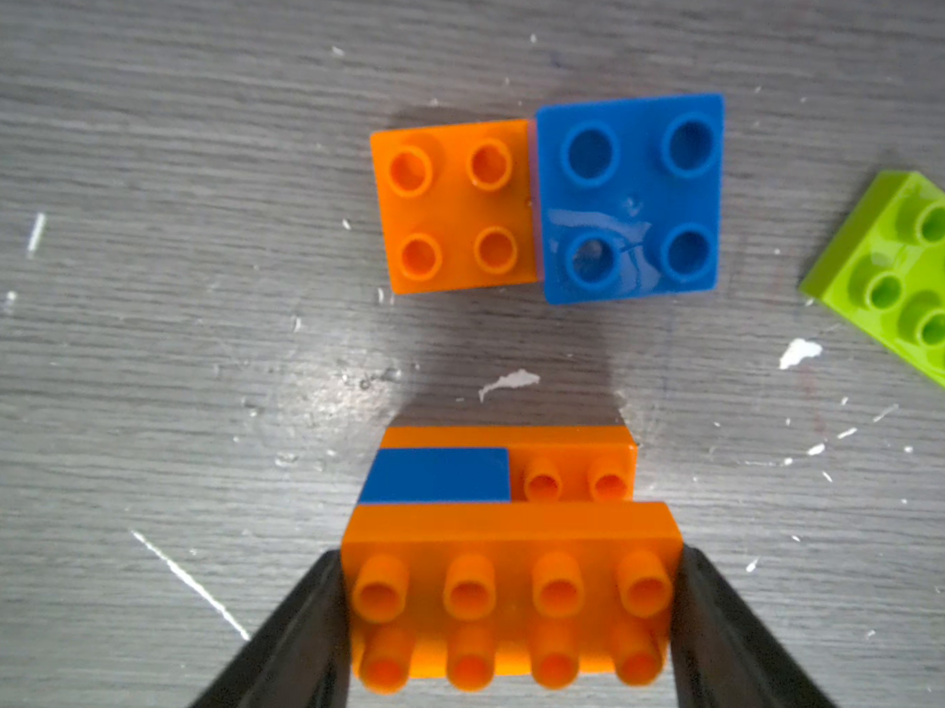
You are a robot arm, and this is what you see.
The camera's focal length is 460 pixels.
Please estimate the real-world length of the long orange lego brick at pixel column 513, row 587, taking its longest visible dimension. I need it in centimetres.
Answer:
Estimated 5.6 centimeters.
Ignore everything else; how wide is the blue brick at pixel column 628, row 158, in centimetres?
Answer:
My estimate is 3.0 centimeters.
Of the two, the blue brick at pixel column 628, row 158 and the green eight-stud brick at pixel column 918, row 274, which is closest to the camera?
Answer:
Looks like the blue brick.
